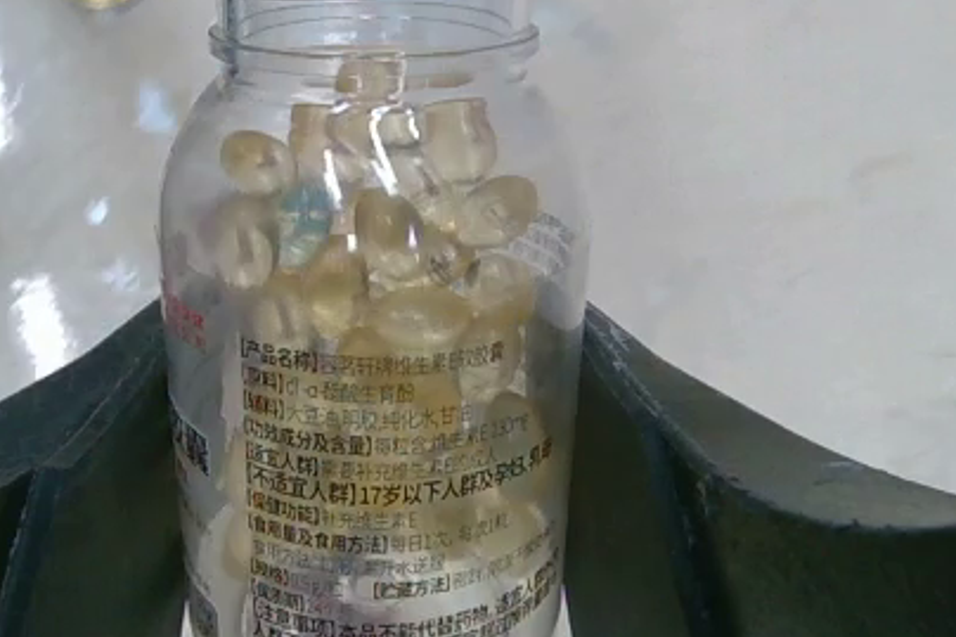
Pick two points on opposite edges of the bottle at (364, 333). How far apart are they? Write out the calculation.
Actual size ~ 4.7 cm
Edge pixels: (166, 333), (578, 333)
Size in the image = 578 - 166 = 412 px
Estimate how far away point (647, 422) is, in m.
0.090
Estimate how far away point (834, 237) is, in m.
0.409
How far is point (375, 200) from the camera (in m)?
0.090
